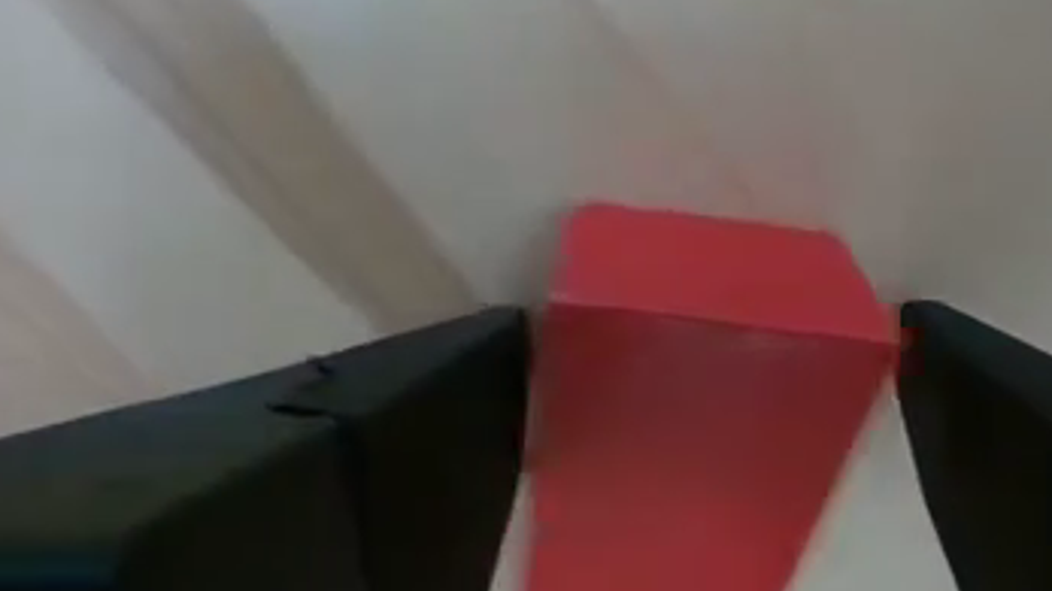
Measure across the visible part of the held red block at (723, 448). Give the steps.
Real span ≈ 3.2 cm
Endpoints: (528, 423), (844, 464)
Apparent span = sqrt((844 - 528)^2 + (464 - 423)^2) = 319 px
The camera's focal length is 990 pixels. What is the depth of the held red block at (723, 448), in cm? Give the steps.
Depth = focal length * real span / apparent span = 990 * 3.2 / 319 = 9.9 cm
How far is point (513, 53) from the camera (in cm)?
10.6
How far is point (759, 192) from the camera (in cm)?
11.0
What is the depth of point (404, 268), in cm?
11.3
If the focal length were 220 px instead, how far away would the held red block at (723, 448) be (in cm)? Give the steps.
Depth = focal length * real span / apparent span = 220 * 3.2 / 319 = 2.2 cm
